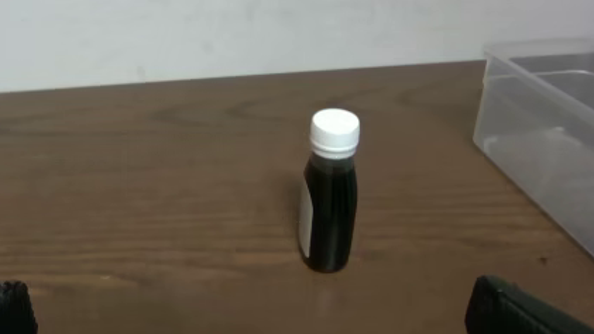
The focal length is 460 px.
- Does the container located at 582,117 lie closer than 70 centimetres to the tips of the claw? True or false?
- True
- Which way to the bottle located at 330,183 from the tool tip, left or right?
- Right
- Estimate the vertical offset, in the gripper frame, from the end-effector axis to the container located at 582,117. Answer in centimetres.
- 5.1 centimetres down
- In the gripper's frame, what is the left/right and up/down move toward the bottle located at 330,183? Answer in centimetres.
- 5.8 centimetres right, 8.0 centimetres down
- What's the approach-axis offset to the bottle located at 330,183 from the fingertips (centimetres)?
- 17.7 centimetres
